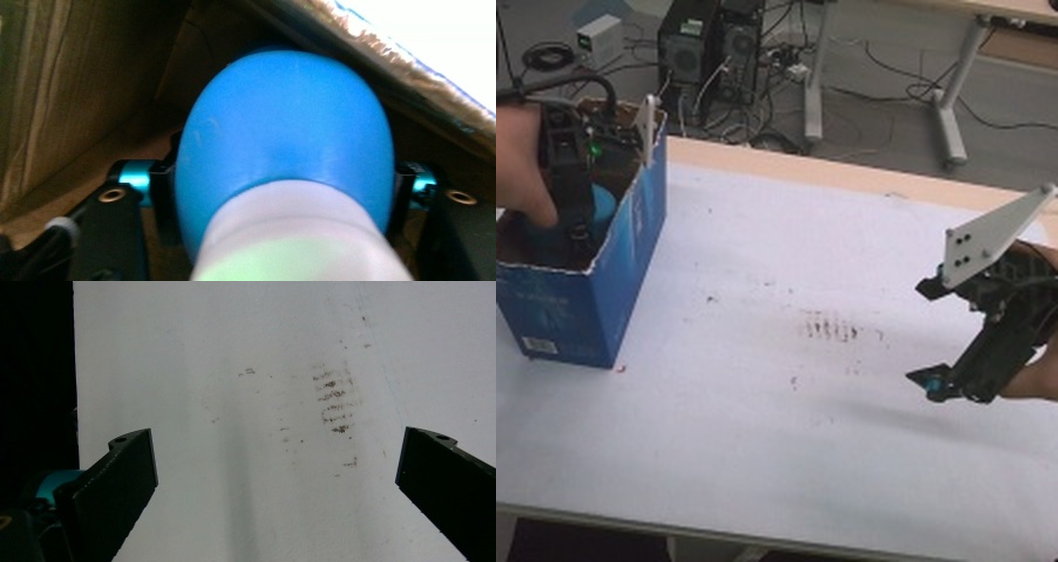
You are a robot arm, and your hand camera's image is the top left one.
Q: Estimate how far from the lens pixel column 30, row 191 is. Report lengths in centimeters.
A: 8.7 centimeters
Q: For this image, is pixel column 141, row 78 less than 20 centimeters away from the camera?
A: Yes
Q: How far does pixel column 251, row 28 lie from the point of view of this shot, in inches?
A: 7.7 inches
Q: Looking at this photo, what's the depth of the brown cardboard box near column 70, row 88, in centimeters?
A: 8.4 centimeters
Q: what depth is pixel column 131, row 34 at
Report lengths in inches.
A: 4.5 inches
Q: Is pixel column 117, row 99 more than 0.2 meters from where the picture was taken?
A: No
